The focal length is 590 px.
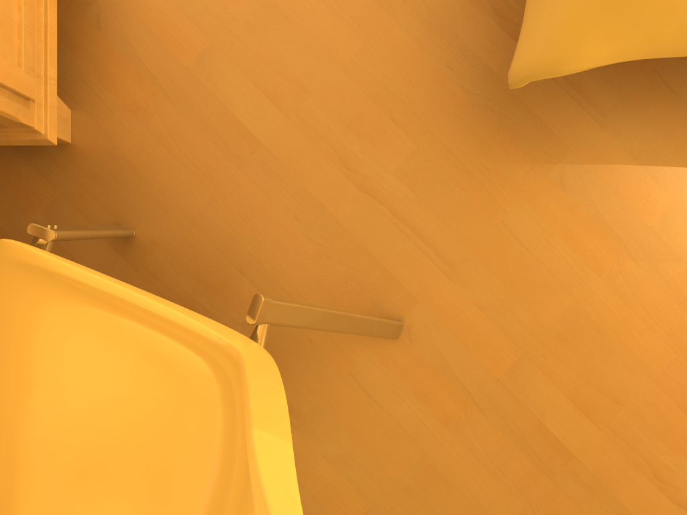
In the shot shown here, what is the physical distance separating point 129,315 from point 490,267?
66 cm

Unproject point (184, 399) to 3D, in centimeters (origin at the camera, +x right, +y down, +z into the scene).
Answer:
(-18, 16, 67)

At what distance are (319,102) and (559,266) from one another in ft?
1.73

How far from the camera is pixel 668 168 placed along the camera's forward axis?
108 centimetres

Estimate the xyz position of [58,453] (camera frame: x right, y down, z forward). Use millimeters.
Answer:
(-316, 217, 659)

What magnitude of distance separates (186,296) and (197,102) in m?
0.35

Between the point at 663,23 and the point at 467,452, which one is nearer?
the point at 663,23

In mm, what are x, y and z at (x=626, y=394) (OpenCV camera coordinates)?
(514, 249, 1078)

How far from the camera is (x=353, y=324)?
2.95 feet

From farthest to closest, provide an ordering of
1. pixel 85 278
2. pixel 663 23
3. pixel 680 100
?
pixel 680 100
pixel 663 23
pixel 85 278

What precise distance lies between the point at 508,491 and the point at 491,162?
0.60 metres

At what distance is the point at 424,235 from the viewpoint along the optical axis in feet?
3.54

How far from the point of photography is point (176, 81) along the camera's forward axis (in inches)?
42.4

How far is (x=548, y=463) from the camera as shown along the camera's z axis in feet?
3.54

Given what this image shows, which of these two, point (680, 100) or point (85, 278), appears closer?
point (85, 278)

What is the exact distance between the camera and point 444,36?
1078mm

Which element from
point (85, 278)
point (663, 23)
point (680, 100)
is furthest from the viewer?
point (680, 100)

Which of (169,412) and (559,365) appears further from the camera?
(559,365)

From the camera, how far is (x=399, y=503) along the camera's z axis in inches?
42.4

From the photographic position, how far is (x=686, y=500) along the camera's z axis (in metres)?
1.08

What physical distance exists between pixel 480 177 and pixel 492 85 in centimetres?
17

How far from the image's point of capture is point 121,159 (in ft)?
3.54

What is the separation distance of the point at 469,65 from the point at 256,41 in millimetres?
389
